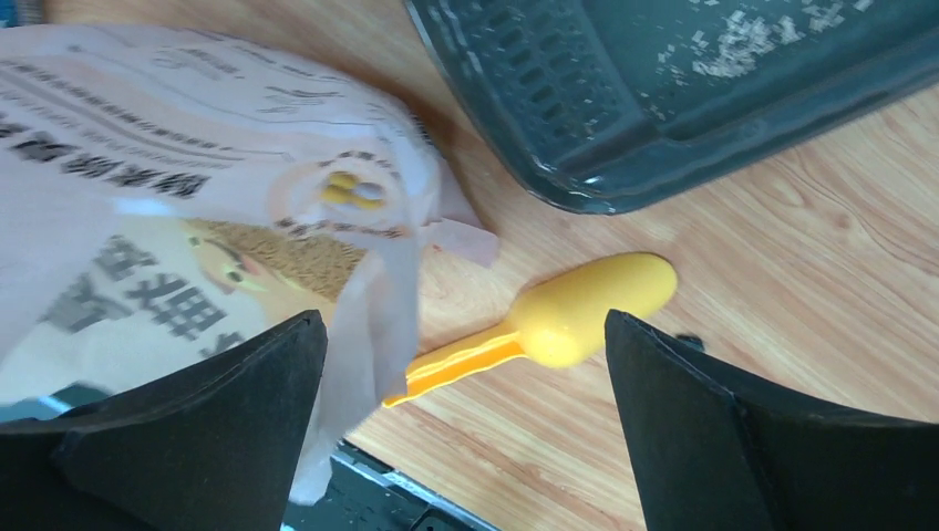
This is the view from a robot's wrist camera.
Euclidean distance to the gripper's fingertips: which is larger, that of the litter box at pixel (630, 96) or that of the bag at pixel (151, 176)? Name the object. litter box
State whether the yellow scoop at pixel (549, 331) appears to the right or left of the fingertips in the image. right
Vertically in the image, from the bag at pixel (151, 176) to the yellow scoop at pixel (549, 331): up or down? down
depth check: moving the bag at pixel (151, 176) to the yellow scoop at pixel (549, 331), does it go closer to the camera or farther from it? farther
